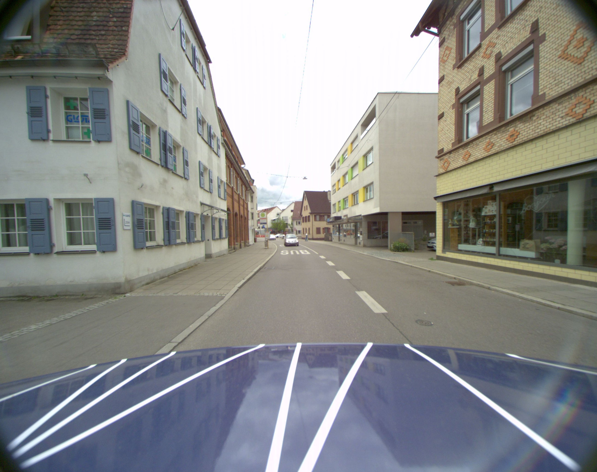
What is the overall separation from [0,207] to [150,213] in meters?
3.01

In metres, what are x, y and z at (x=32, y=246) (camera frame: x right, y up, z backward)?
(-6.35, -0.20, -4.98)

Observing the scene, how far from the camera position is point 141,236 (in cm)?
599

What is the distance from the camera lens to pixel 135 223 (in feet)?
19.0

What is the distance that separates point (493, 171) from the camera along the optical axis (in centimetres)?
711

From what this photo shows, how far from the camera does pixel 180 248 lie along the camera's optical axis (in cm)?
830

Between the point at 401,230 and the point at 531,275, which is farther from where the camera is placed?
the point at 401,230

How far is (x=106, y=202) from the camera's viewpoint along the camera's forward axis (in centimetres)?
518

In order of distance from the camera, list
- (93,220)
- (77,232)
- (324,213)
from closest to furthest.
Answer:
(93,220) → (77,232) → (324,213)

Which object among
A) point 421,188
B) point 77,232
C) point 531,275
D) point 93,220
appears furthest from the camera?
point 421,188

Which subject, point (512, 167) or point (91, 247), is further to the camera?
point (512, 167)

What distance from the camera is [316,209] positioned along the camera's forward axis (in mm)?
44851

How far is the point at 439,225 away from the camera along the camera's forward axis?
9.87 meters

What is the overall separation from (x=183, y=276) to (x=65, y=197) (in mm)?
4010

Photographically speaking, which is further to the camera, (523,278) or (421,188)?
(421,188)

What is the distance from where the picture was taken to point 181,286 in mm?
6648

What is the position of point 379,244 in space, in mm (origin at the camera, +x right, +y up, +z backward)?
(7975, -615, -20962)

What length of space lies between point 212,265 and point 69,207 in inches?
226

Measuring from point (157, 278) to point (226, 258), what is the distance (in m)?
6.34

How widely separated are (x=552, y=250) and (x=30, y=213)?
1342 cm

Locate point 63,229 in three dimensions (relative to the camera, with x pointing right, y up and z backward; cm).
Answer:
(-600, 22, -532)

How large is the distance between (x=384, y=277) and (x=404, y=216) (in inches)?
622

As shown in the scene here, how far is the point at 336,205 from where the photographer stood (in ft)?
104
